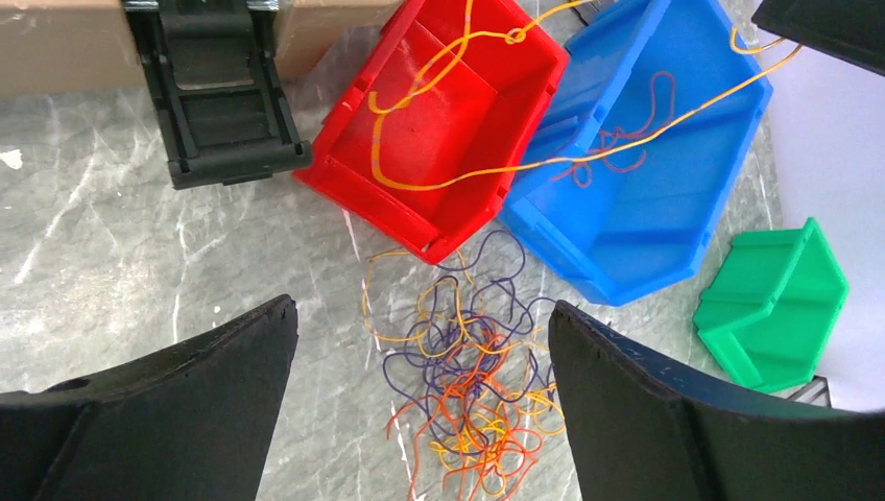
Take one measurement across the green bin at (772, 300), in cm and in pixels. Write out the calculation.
Real span ≈ 13.8 cm
Edge pixels: (716, 276), (833, 325)
Span in the image = √((833 − 716)² + (325 − 276)²) = 127 px
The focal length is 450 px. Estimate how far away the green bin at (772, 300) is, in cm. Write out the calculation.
Distance from the camera = focal length × real span ÷ span in the image = 450 × 13.8 ÷ 127 = 48.9 cm
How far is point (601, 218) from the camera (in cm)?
44.9
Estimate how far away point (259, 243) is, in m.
0.307
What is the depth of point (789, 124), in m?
0.615
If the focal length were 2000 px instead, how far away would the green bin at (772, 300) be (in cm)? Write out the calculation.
Distance from the camera = focal length × real span ÷ span in the image = 2000 × 13.8 ÷ 127 = 217.3 cm
